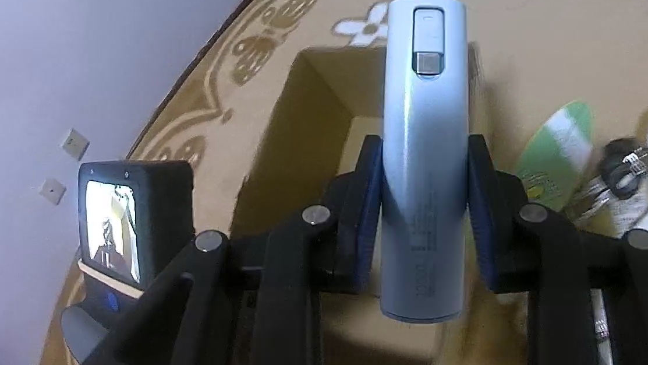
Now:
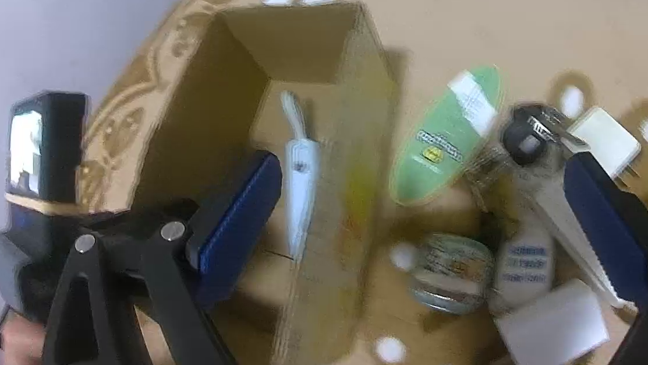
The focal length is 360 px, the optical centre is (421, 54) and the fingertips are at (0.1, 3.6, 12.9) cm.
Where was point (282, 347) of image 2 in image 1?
out of view
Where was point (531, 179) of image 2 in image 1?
[627, 213]
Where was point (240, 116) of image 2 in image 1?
[325, 155]
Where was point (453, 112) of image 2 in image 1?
[551, 150]
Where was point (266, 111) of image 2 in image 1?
[349, 148]
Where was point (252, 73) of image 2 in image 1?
[337, 110]
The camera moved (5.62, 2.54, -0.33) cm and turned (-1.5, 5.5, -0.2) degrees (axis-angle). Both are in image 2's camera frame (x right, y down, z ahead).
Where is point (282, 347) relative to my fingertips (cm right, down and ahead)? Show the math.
Same point in image 1: out of view, so can't triangulate
Estimated depth ≈ 12.2 cm
Right of the camera ≈ -6.9 cm
Down from the camera ≈ 14.4 cm
From the fingertips = (right, down, depth) − fingertips = (-6.9, 14.4, 12.2) − (0.1, 3.6, 12.9) = (-7.0, 10.8, -0.7) cm
Would the fingertips close on that exact spot? no
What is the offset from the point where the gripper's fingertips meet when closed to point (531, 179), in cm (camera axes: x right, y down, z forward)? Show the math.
Same point in image 1: (627, 213)
Lens distortion: too large to triangulate
Estimated depth ≈ 25.0 cm
Right of the camera ≈ 8.2 cm
Down from the camera ≈ 9.4 cm
From the fingertips = (right, down, depth) − fingertips = (8.2, 9.4, 25.0) − (0.1, 3.6, 12.9) = (8.1, 5.8, 12.1) cm
Would the fingertips close on that exact spot? no
